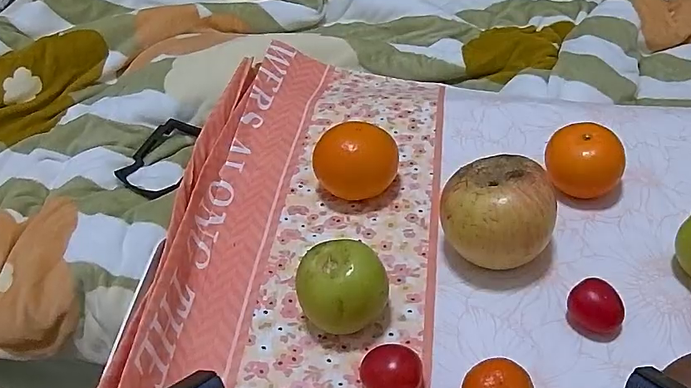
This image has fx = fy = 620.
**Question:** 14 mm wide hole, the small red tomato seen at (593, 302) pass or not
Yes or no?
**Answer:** No.

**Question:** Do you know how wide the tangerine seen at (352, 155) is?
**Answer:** Roughly 5.9 cm.

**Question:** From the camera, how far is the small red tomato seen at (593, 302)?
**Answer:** It's 34.9 cm away.

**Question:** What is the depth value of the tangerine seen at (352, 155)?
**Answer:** It's roughly 41.4 cm from the lens.

